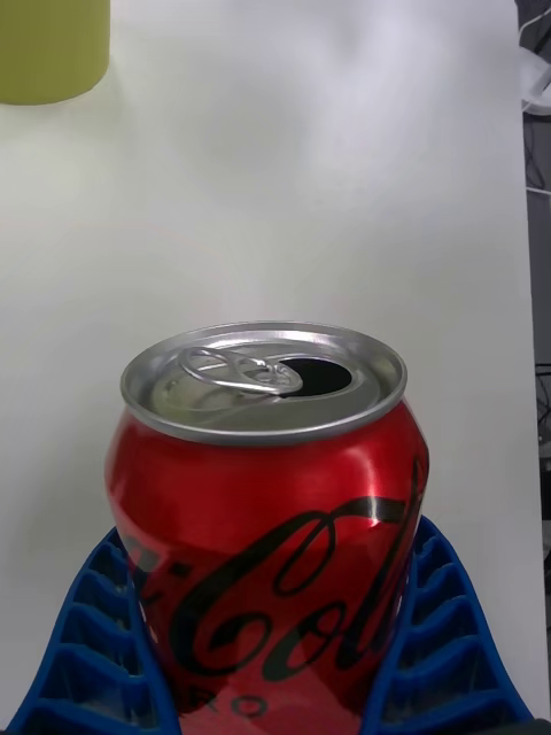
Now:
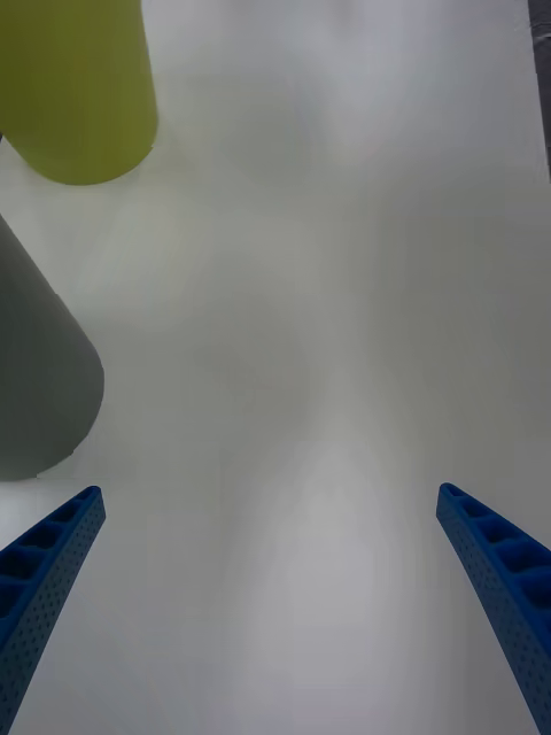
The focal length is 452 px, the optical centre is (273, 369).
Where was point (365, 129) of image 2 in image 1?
[345, 157]
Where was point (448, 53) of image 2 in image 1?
[443, 119]
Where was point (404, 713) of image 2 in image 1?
out of view
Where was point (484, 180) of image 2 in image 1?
[463, 248]
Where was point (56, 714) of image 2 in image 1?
out of view
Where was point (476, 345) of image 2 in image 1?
[428, 428]
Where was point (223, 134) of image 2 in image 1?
[180, 108]
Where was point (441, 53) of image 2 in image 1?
[436, 117]
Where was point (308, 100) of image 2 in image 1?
[289, 109]
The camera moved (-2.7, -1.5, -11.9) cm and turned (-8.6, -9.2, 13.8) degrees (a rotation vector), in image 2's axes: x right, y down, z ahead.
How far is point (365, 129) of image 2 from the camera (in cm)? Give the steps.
Match in image 1: (345, 157)
Lens distortion: small
Without the rotation = (345, 157) rotated by (8.6, 9.2, -13.8) degrees = (363, 37)
Parallax in y = 37 - 129 = -92 px
Pixels from centre = 37 - 369 = -332 px
Depth = (focal length * move down - pixels from centre * move ahead) / parallax = (452 * (-1.5) - (-332) * (-11.9)) / (-92) = (-678 - 3950.8) / (-92) = -4628.8 / (-92) = 50.3 cm
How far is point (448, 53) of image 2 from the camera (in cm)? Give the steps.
Match in image 1: (443, 119)
Lens distortion: small
Without the rotation = (443, 119) rotated by (8.6, 9.2, -13.8) degrees = (468, -52)
Parallax in y = -52 - 53 = -105 px
Pixels from centre = -52 - 369 = -421 px
Depth = (focal length * move down - pixels from centre * move ahead) / parallax = (452 * (-1.5) - (-421) * (-11.9)) / (-105) = (-678 - 5009.9) / (-105) = -5687.9 / (-105) = 54.2 cm
